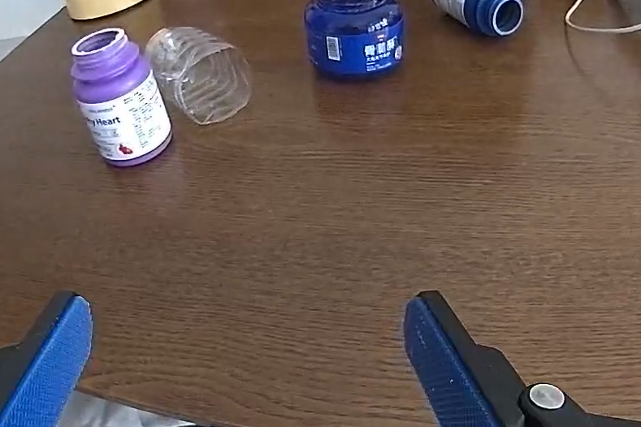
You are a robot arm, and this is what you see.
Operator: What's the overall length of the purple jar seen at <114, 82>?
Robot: ~10.7 centimeters.
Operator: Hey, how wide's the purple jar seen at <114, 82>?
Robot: ~6.1 centimeters.
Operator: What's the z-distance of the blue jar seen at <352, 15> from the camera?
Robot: ~39.1 centimeters.
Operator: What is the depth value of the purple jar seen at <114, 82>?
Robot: ~34.8 centimeters.
